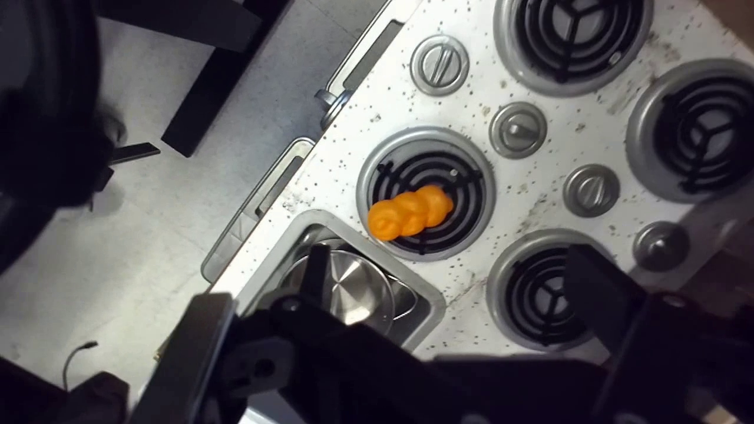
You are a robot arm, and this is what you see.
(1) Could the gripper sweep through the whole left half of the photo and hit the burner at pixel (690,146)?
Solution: no
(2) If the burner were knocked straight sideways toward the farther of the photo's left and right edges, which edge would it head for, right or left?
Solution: left
